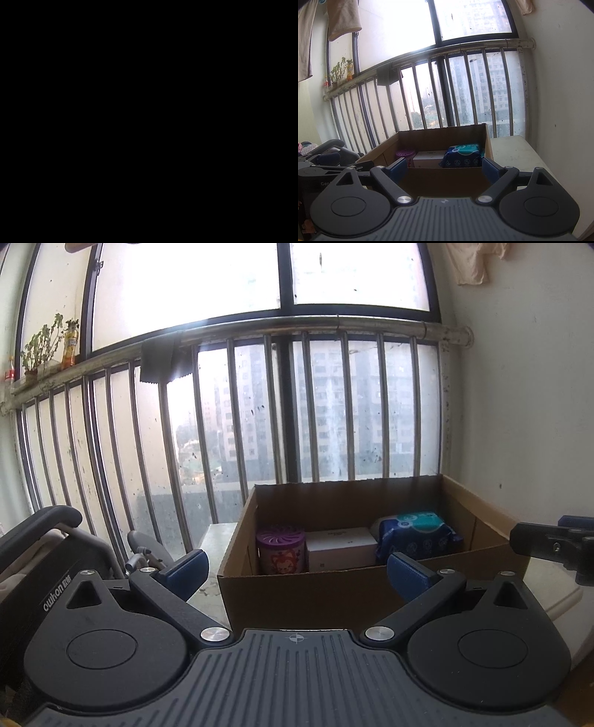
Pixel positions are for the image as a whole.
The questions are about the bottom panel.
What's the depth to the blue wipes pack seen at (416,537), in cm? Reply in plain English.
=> The estimated depth of the blue wipes pack seen at (416,537) from the camera is 31.6 cm.
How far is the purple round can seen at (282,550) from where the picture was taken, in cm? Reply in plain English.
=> Looking through the camera, the purple round can seen at (282,550) is about 32.2 cm away.
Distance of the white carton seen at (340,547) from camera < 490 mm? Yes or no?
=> Yes.
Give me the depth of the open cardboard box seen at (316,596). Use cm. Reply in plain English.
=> The open cardboard box seen at (316,596) lies at roughly 18.1 cm from the camera.
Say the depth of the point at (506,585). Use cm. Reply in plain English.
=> The point at (506,585) is at a depth of 7.6 cm.
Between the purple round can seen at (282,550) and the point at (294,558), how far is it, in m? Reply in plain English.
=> As the crow flies, the point at (294,558) to the purple round can seen at (282,550) is 0.019 m.
